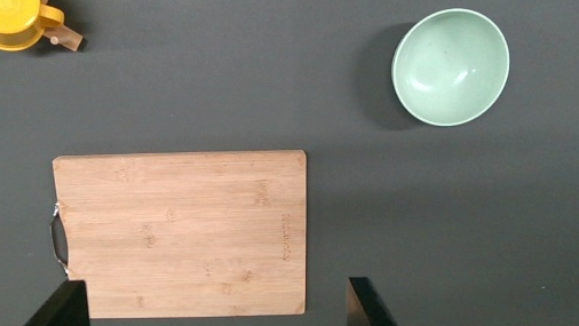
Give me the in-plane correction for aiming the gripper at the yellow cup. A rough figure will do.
0.23 m left and 0.16 m up in the end effector's frame.

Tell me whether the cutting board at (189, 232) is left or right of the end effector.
Going by the photo, left.

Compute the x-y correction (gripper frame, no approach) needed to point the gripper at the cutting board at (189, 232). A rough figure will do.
The alignment correction needed for the cutting board at (189, 232) in the tool frame is 0.07 m left and 0.10 m down.

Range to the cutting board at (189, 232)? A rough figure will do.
0.59 m or so.

